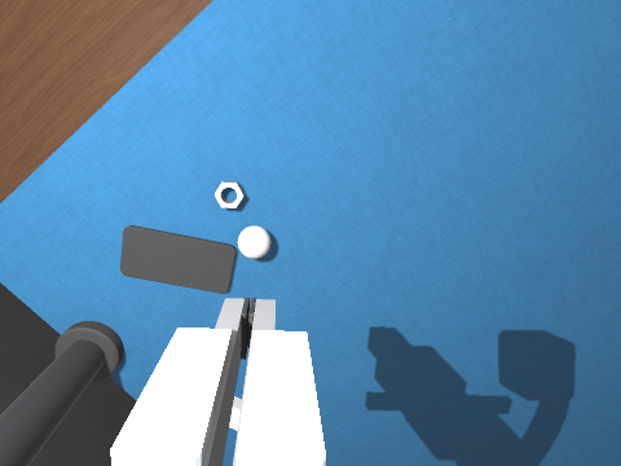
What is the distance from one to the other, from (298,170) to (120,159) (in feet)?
0.73

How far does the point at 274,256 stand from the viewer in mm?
436

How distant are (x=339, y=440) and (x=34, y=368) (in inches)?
22.16

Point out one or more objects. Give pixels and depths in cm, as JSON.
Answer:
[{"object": "nut", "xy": [223, 199], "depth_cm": 39.3}, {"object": "phone", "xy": [176, 259], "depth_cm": 41.1}, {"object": "ball", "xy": [254, 242], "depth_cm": 38.3}]

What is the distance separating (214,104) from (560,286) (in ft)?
1.79

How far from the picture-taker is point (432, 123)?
414mm

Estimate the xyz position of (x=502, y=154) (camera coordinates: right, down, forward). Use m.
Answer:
(0.243, -0.101, 0.436)

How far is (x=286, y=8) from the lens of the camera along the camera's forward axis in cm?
35.7

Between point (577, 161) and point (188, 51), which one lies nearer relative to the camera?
point (188, 51)

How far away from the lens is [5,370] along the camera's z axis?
0.49 metres

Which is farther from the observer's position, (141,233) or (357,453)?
(357,453)

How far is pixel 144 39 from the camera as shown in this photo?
3.624ft

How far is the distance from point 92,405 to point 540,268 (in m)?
0.82

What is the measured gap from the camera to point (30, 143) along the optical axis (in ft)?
3.75

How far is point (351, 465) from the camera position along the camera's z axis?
0.56 meters

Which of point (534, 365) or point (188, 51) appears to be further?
point (534, 365)

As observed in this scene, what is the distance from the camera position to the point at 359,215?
1.427 feet

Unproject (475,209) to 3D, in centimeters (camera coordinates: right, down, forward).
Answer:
(21.8, -3.3, 45.3)
